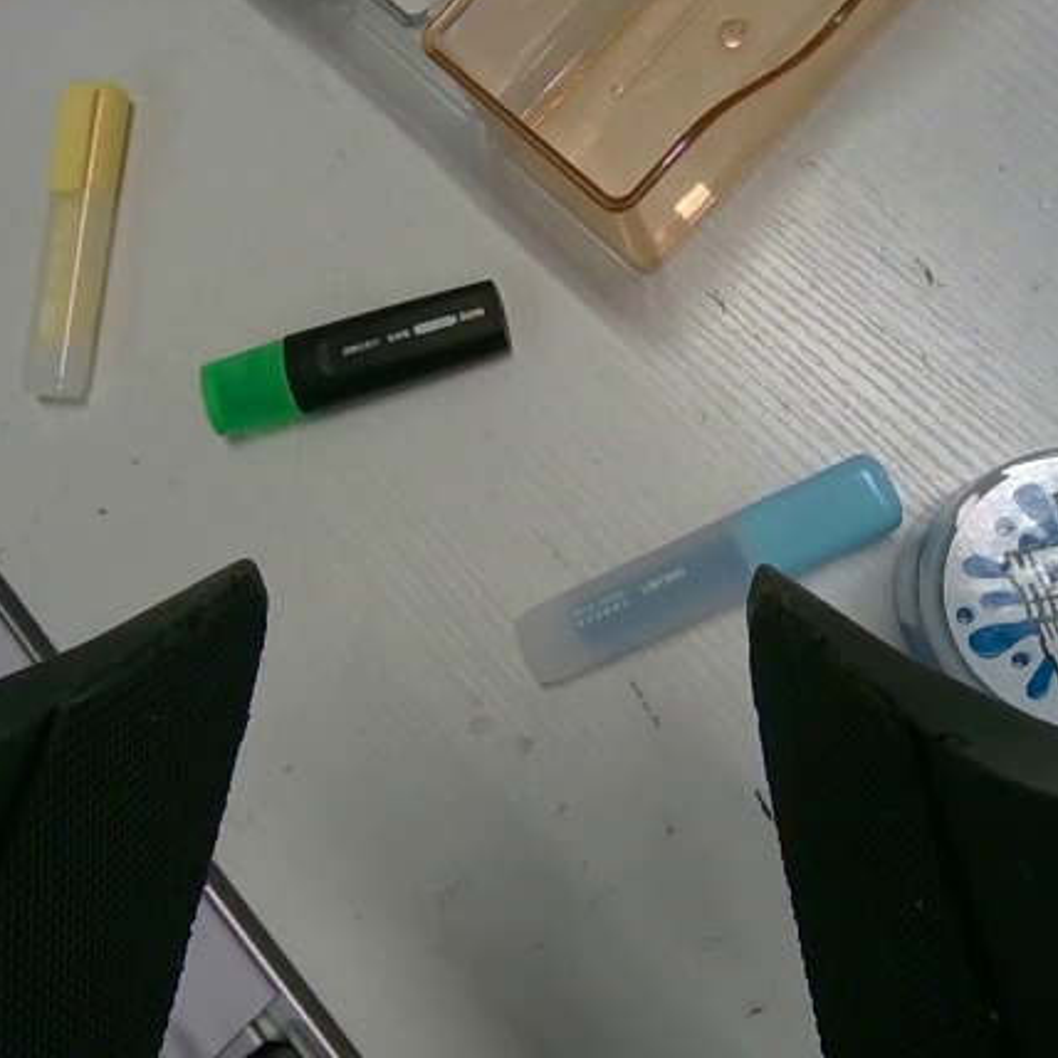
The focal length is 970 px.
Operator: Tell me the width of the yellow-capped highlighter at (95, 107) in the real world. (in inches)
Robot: 0.9 inches
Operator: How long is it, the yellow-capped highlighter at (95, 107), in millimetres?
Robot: 118 millimetres
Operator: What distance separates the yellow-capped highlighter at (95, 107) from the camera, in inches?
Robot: 13.8 inches
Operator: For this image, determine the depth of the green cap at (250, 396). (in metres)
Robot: 0.320 metres
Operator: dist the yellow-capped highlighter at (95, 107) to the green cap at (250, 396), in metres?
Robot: 0.131 metres
